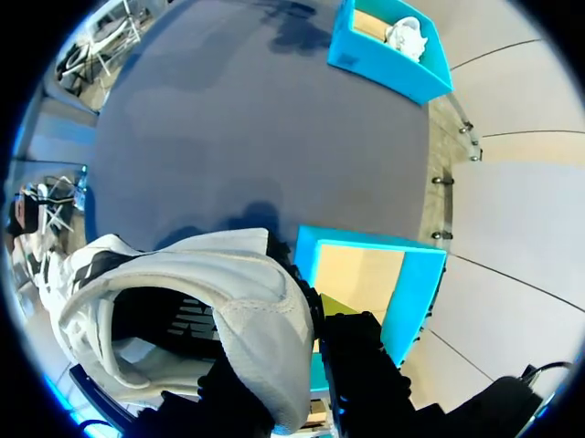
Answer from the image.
The surface at (196,191) has a depth from the camera of 347 millimeters.
From the viewpoint of this photo, the surface at (172,140) is 316 millimeters away.
Between the surface at (262,207) and the surface at (448,237), the one more in the foreground is the surface at (262,207).
Looking through the camera, the surface at (307,165) is about 387 millimeters away.
The camera sees the surface at (394,151) at a depth of 423 millimeters.
Measured in 3D, the distance from the surface at (172,227) to the surface at (196,191) is 99 millimeters.
The image puts the surface at (172,227) at a depth of 346 millimeters.
